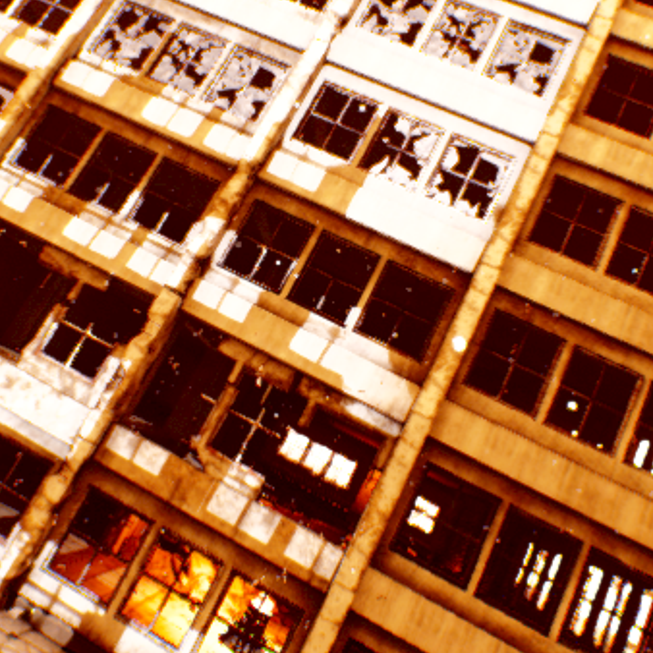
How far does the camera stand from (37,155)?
20432 mm

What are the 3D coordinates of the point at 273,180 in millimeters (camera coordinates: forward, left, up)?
(11925, 1062, 2918)

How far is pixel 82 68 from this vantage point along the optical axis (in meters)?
12.6

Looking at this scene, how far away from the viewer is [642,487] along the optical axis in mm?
10646

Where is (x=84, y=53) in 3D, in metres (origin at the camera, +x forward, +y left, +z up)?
(12.86, 5.30, 6.00)

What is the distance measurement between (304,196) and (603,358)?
6182mm

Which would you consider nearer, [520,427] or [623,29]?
[520,427]

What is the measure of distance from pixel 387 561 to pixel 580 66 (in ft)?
33.1

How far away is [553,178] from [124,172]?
11310mm

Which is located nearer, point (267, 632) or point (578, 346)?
point (578, 346)

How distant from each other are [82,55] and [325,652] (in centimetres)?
1247

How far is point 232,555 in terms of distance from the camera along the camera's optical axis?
1057cm

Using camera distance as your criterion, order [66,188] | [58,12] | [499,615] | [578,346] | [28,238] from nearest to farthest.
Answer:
[499,615], [578,346], [66,188], [28,238], [58,12]

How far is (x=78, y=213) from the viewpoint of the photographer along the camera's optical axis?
39.4 ft

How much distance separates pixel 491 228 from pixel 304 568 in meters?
6.89

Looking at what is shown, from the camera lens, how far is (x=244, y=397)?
20.8 meters

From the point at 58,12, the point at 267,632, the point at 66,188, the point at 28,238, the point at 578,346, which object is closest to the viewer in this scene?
the point at 578,346

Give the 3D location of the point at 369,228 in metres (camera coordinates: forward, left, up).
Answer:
(11.72, -0.81, 1.92)

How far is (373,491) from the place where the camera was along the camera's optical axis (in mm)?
10608

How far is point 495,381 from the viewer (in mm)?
19098

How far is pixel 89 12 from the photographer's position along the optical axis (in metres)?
12.7

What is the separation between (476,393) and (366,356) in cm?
202

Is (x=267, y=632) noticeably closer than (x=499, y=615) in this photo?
No
